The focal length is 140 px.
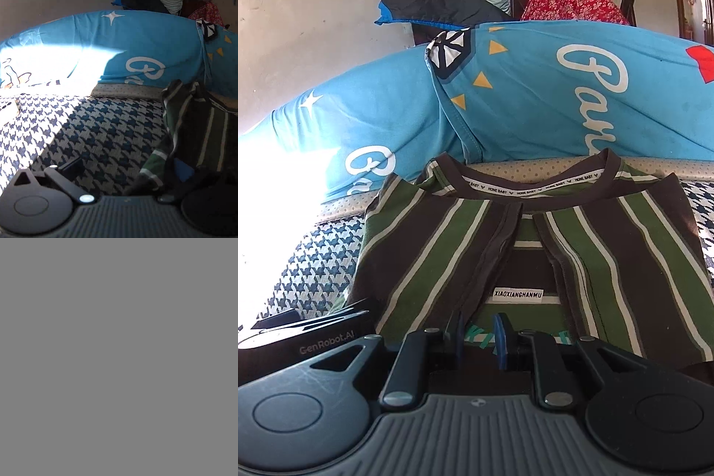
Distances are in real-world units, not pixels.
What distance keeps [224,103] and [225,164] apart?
0.513 feet

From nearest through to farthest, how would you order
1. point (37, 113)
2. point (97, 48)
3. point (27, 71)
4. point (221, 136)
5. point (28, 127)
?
point (221, 136) < point (28, 127) < point (37, 113) < point (97, 48) < point (27, 71)

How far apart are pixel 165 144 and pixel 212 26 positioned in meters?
0.287

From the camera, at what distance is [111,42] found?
0.247 meters

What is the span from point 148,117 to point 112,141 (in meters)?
0.070

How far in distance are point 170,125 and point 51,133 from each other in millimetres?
170

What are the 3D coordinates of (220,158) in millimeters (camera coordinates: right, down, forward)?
(131, 50, 136)

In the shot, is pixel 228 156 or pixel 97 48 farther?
pixel 97 48

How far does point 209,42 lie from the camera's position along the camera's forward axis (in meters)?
0.204

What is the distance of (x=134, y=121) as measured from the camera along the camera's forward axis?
0.667ft

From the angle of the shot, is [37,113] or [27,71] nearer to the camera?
[37,113]

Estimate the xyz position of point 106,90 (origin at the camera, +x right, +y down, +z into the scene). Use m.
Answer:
(-0.024, -0.053, 0.256)

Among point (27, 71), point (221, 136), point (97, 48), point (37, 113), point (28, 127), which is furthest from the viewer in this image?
point (27, 71)

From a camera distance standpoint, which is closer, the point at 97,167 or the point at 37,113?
the point at 97,167

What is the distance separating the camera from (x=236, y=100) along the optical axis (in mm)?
230

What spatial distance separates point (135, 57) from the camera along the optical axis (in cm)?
25.5

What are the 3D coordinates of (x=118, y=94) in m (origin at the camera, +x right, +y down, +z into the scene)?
(-0.001, -0.045, 0.254)

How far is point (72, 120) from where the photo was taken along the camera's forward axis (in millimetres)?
212

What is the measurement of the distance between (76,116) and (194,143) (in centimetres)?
18.1

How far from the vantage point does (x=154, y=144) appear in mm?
171

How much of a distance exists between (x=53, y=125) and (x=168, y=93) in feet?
0.623

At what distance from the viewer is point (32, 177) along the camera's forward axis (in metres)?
0.070

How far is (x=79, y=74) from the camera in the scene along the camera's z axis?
0.939 ft
